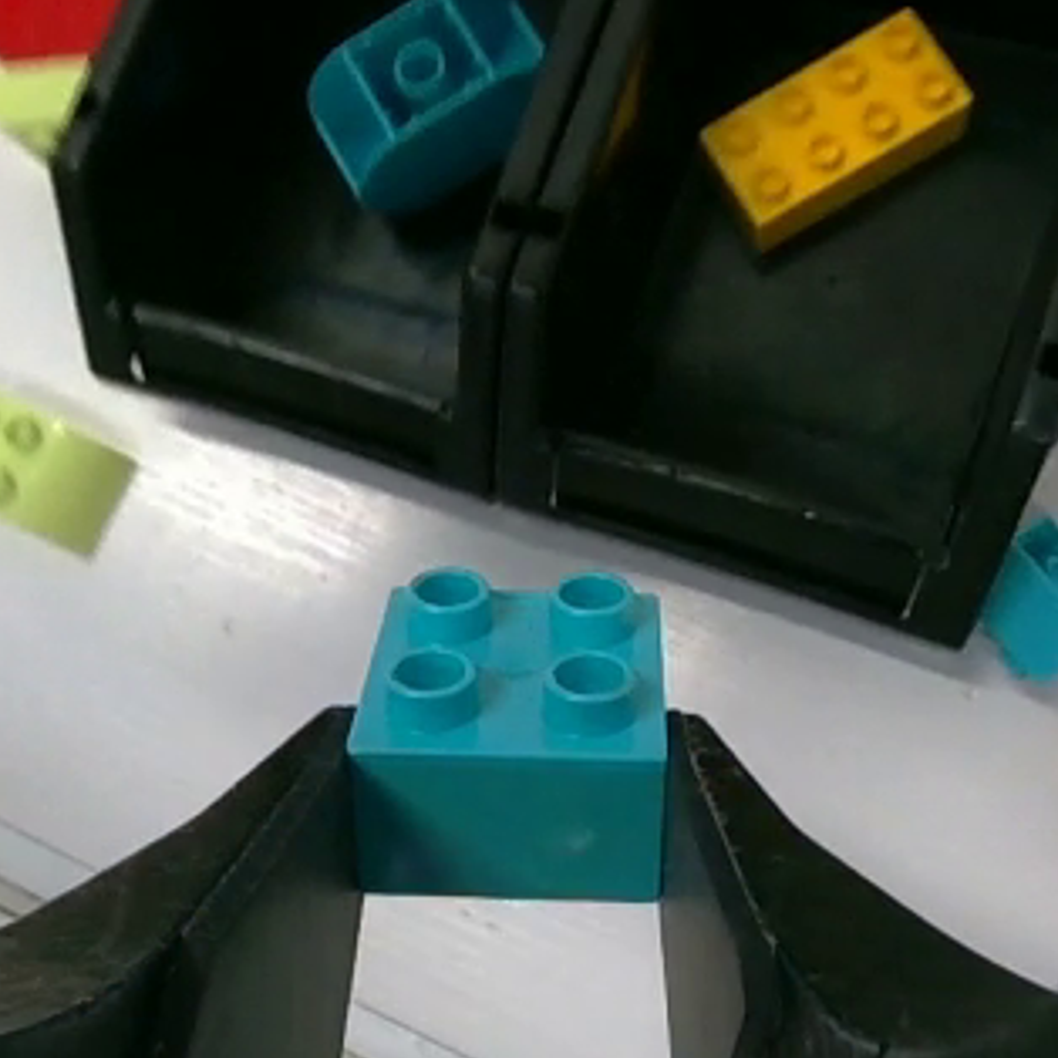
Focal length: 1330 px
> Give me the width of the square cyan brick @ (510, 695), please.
Approximately 3 cm.
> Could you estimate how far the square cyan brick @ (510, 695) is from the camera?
Approximately 14 cm.
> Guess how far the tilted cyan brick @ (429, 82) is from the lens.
Approximately 34 cm.
